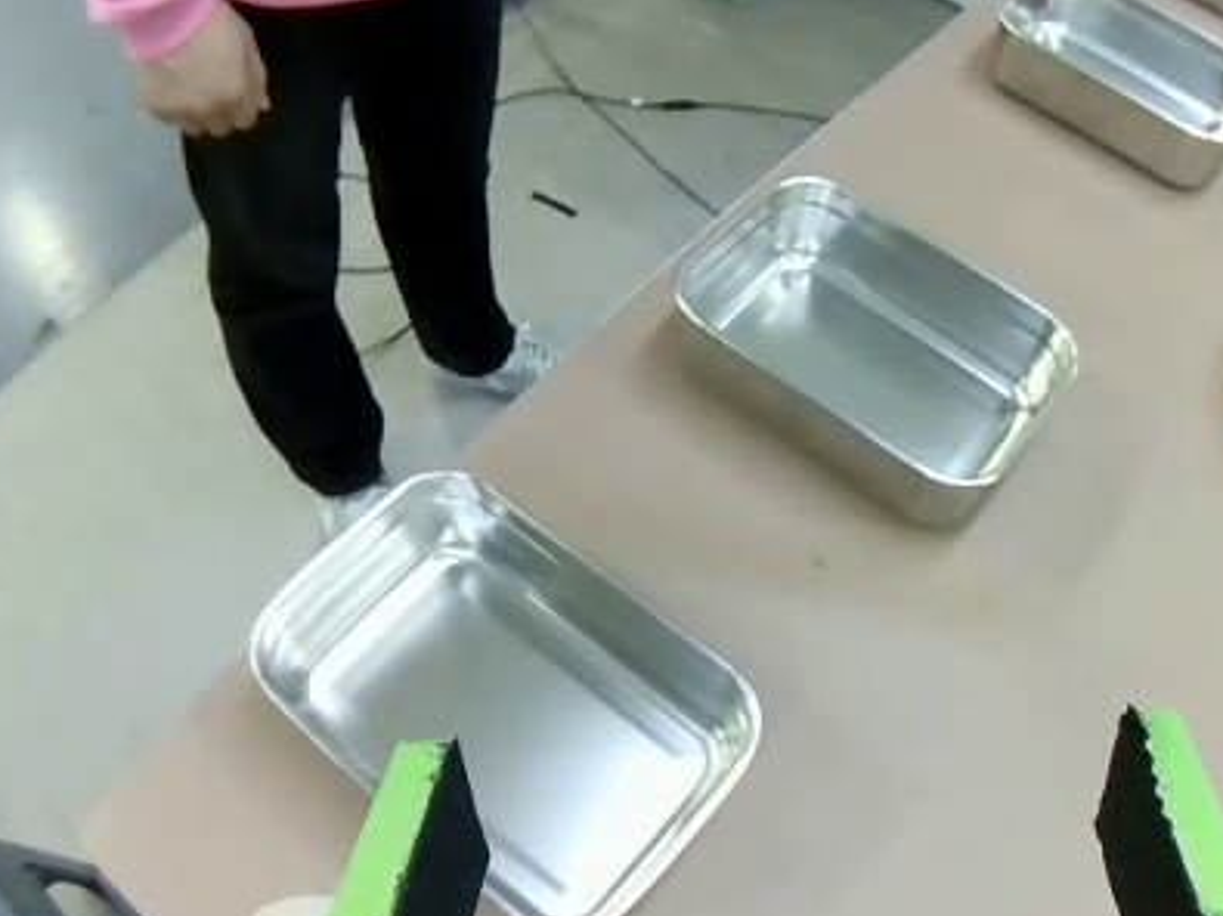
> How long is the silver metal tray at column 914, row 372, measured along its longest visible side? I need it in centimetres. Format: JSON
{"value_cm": 19.1}
